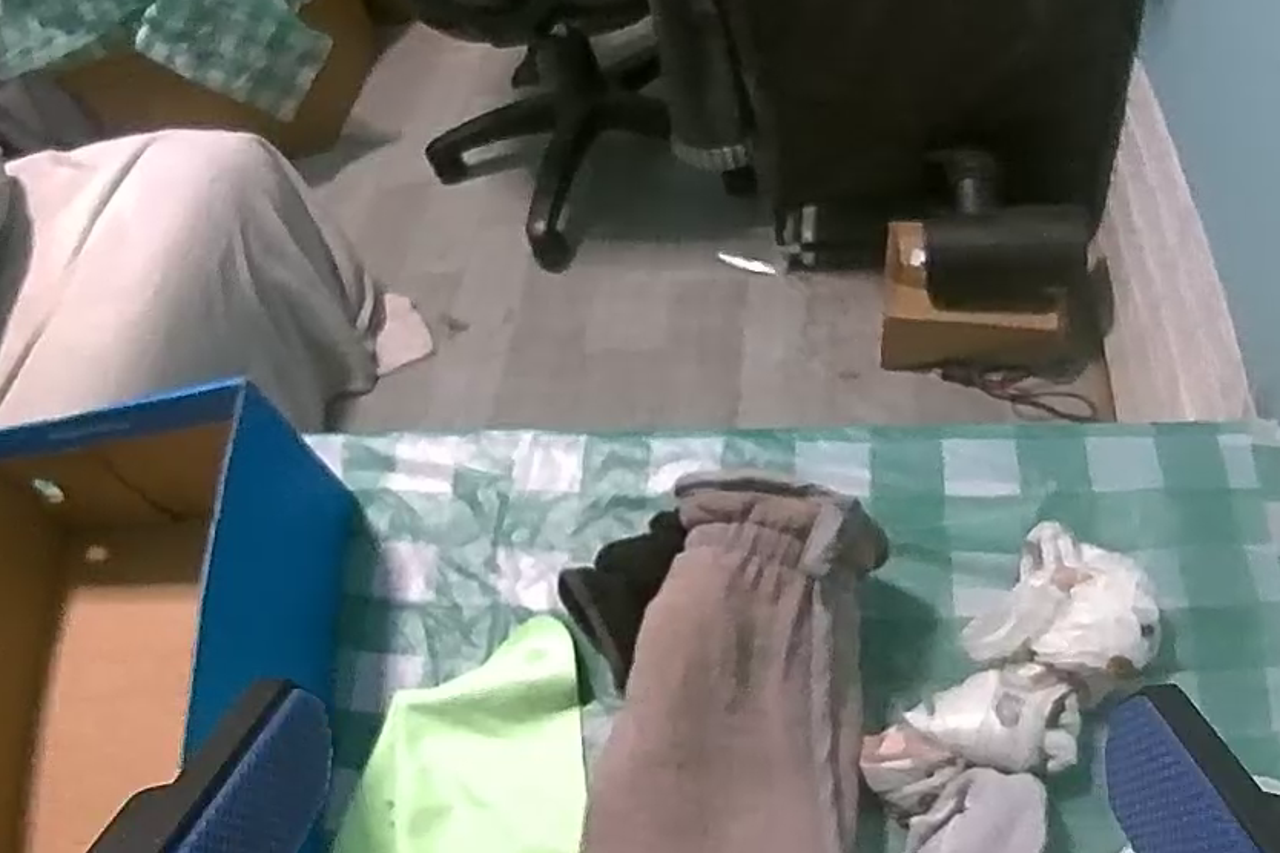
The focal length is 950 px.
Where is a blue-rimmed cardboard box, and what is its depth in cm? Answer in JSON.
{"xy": [111, 574], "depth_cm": 47.0}
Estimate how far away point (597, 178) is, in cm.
160.2
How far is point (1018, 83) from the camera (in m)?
1.057
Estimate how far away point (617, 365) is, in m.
1.387
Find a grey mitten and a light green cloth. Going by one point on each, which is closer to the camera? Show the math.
Grey mitten: at (725, 781), depth: about 33.2 cm
Light green cloth: at (468, 803), depth: about 37.7 cm
Comparison: 33.2 < 37.7
Answer: grey mitten
